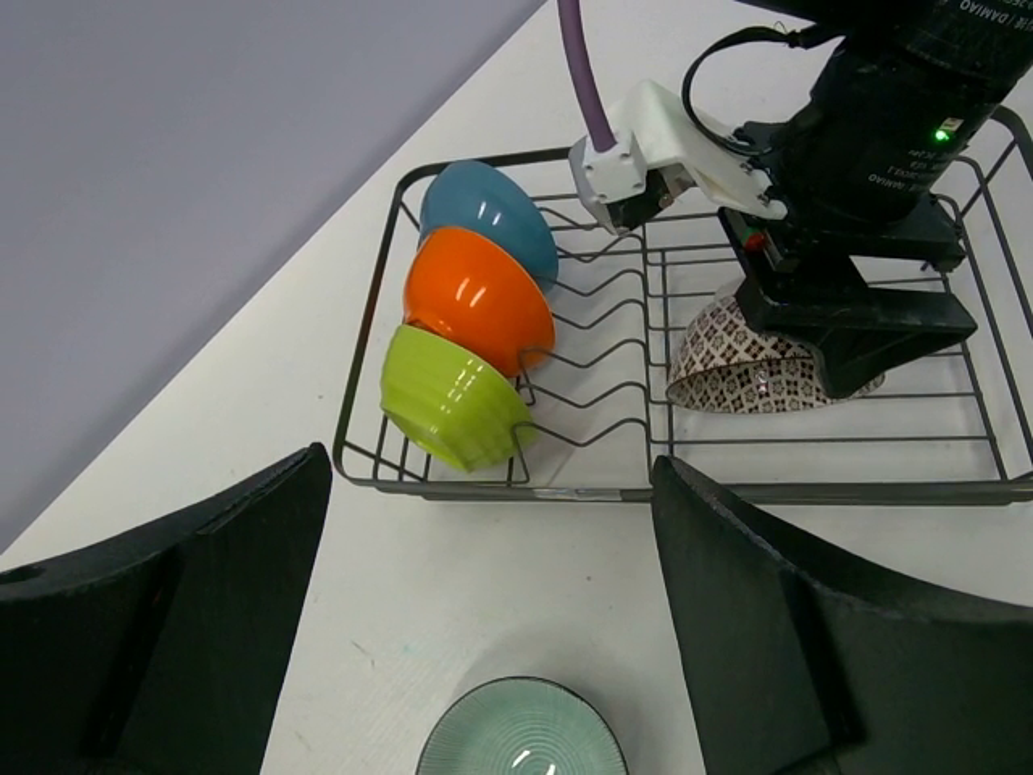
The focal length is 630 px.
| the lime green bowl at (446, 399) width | 9.8cm. |
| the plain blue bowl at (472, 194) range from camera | 42.4cm. |
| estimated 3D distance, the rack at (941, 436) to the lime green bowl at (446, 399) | 32.0cm. |
